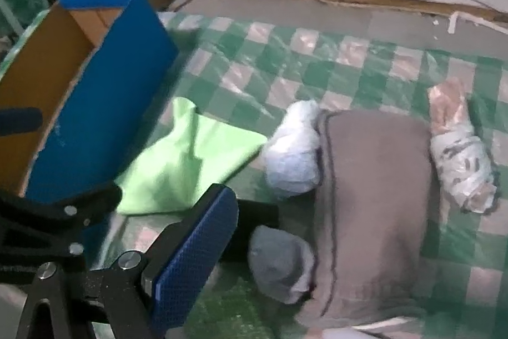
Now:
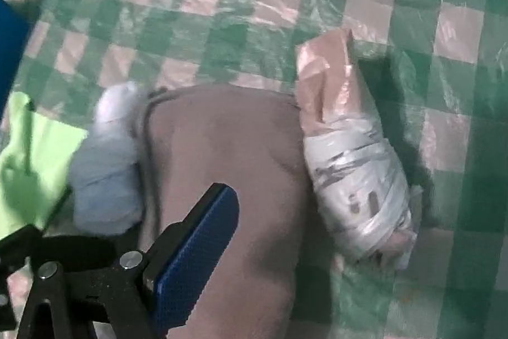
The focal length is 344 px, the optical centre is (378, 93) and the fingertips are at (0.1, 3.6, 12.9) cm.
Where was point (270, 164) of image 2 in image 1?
[413, 151]
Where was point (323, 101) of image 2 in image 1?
[447, 115]
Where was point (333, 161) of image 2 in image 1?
[455, 143]
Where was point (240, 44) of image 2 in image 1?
[382, 87]
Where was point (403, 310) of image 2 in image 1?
[483, 249]
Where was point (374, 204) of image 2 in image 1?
[476, 165]
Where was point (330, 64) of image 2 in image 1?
[449, 97]
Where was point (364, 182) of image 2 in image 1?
[472, 153]
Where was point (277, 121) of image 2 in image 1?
[415, 129]
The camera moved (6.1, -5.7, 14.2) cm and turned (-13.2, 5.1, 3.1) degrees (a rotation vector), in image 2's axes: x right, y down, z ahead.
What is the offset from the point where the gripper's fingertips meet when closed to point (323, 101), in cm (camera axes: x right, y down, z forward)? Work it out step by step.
Same point in image 1: (447, 115)
Lens distortion: small
Corrected for the turn = (447, 115) rotated by (13.2, -5.1, -3.1) degrees = (415, 32)
Disparity in x = 415 - 323 = 92 px
Pixels from centre = 415 - 378 = 37 px
Depth = (focal length · move right - pixels from centre · move ahead) / disparity = (344 · 6.1 - 37 · 14.2) / 92 = (2098.4 - 525.4) / 92 = 1573 / 92 = 17.1 cm
Right of the camera = (x - centre x) · depth / focal length = (323 - 378) · 17.1 / 344 = -2.7 cm
Down from the camera = (y - centre y) · depth / focal length = (101 - 93) · 17.1 / 344 = 0.4 cm
Offset = (right, down, depth) - fingertips = (-2.7, 0.4, 17.1) - (0.1, 3.6, 12.9) = (-2.8, -3.2, 4.2) cm
Between the fingers? no
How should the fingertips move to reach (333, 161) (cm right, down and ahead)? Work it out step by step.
Same point in image 1: (455, 143)
Lens distortion: small
Corrected for the turn = (455, 143) rotated by (13.2, -5.1, -3.1) degrees = (423, 60)
Disparity in y = 60 - 161 = -101 px
Pixels from centre = 60 - 93 = -33 px
Depth = (focal length · move down - pixels from centre · move ahead) / disparity = (344 · (-5.7) - (-33) · 14.2) / (-101) = (-1960.8 - (-468.6)) / (-101) = -1492.2 / (-101) = 14.8 cm
Right of the camera = (x - centre x) · depth / focal length = (333 - 378) · 14.8 / 344 = -1.9 cm
Down from the camera = (y - centre y) · depth / focal length = (161 - 93) · 14.8 / 344 = 2.9 cm
Offset = (right, down, depth) - fingertips = (-1.9, 2.9, 14.8) - (0.1, 3.6, 12.9) = (-2.0, -0.7, 1.9) cm
Between the fingers? no
